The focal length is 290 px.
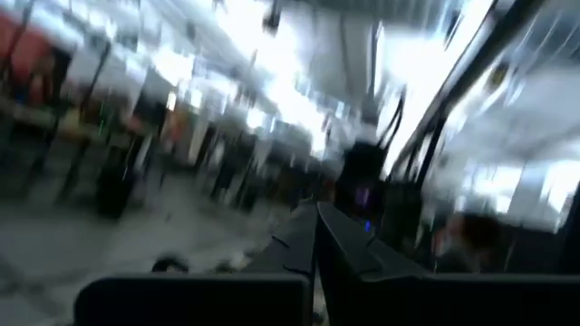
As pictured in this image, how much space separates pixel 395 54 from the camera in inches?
119.87

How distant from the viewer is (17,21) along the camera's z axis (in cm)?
271.0

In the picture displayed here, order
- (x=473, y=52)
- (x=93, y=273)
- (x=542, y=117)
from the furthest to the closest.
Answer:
1. (x=542, y=117)
2. (x=473, y=52)
3. (x=93, y=273)

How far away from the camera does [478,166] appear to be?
355.8 centimetres

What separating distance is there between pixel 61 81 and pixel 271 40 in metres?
2.33

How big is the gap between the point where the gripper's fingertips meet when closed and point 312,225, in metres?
0.03

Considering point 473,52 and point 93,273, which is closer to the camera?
point 93,273

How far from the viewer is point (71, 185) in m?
3.57

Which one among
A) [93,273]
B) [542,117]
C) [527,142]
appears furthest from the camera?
[527,142]

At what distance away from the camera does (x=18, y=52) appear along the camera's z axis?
2.75m

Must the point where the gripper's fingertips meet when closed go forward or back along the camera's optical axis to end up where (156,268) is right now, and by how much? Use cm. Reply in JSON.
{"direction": "forward", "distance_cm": 55.5}

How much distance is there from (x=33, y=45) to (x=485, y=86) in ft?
15.15

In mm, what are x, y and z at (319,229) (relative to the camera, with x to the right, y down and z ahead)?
(8, 19, 86)

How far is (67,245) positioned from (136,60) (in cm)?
250.2

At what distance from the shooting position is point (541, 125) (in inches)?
128.85

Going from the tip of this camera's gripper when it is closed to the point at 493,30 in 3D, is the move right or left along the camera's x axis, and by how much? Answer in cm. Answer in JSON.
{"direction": "right", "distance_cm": 164.4}

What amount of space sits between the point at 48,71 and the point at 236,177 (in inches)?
110.09

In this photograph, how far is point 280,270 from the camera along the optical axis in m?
0.06

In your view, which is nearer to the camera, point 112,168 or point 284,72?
point 112,168

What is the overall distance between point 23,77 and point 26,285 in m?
2.15

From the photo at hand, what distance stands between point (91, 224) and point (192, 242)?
1080mm

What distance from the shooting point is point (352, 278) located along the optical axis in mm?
63

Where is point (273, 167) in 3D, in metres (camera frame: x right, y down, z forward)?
(-0.315, 0.030, 4.962)

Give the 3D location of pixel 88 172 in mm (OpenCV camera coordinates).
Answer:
(-2578, 92, 3683)

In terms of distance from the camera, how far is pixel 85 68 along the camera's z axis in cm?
329.4

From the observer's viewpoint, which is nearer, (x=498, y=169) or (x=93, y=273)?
(x=93, y=273)

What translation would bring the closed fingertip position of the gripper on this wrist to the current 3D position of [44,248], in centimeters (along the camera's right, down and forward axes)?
(-186.8, 60.8, 207.3)
